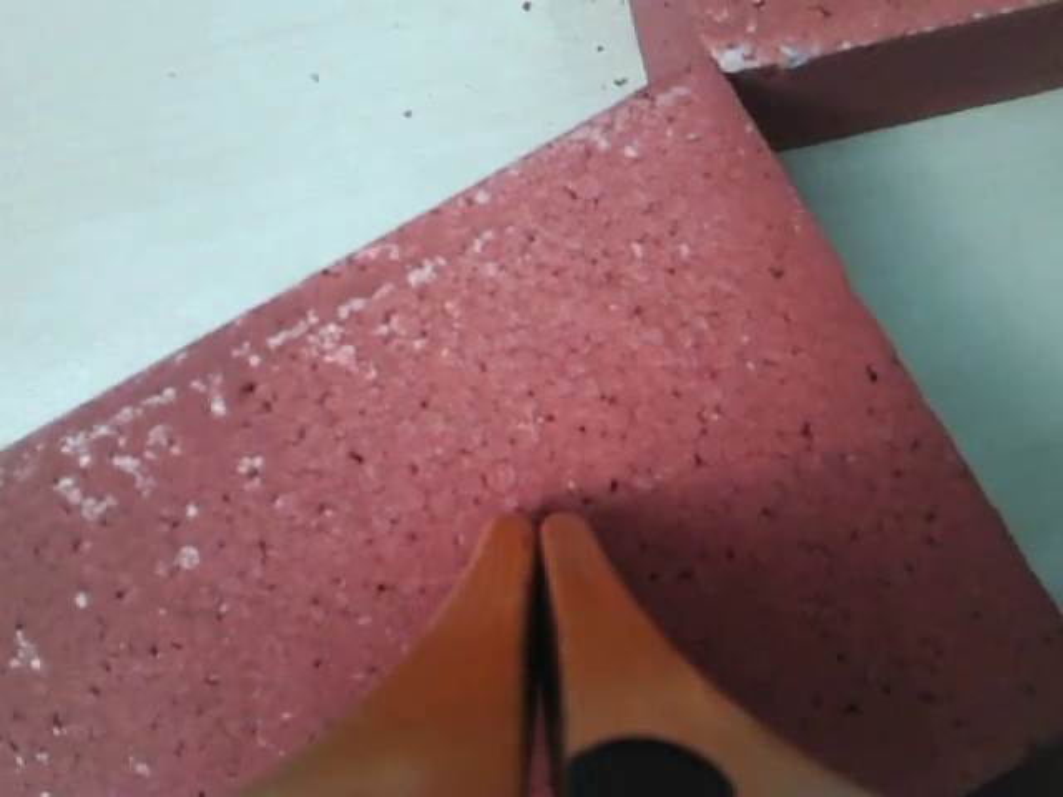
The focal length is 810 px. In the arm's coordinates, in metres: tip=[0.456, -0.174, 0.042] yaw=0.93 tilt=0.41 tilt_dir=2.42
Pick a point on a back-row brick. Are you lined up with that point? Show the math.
Back-row brick: at (831, 50)
Where the gripper would land: (539, 575)
Gap right in the image ~ 0.048 m
Gap up in the image ~ 0.084 m
Image right, in the arm's axes = (cos(yaw), sin(yaw)) = (cos(0.93), sin(0.93)) = (0.598, 0.802)
Image up, in the arm's axes = (-sin(yaw), cos(yaw)) = (-0.802, 0.598)
Move = gap right * image right + gap up * image up = 0.048 * (0.598, 0.802) + 0.084 * (-0.802, 0.598) = (-0.039, 0.089) m
Target = tip + move = (0.456, -0.174) + (-0.039, 0.089) = (0.417, -0.085) m
Length of the move = sqrt((-0.039)**2 + 0.089**2) = 0.097 m
Lined up (within 0.02 m)? 0.097 >= 0.02, so no
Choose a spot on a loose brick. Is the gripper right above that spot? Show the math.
Loose brick: at (500, 332)
Where the gripper would land: (539, 575)
Gap right in the image ~ -0.006 m
Gap up in the image ~ 0.037 m
Image right, in the arm's axes = (cos(yaw), sin(yaw)) = (cos(0.93), sin(0.93)) = (0.598, 0.802)
Image up, in the arm's axes = (-sin(yaw), cos(yaw)) = (-0.802, 0.598)
Move = gap right * image right + gap up * image up = -0.006 * (0.598, 0.802) + 0.037 * (-0.802, 0.598) = (-0.033, 0.017) m
Target = tip + move = (0.456, -0.174) + (-0.033, 0.017) = (0.423, -0.157) m
Length of the move = sqrt((-0.033)**2 + 0.017**2) = 0.037 m
Lined up (within 0.02 m)? 0.037 >= 0.02, so no
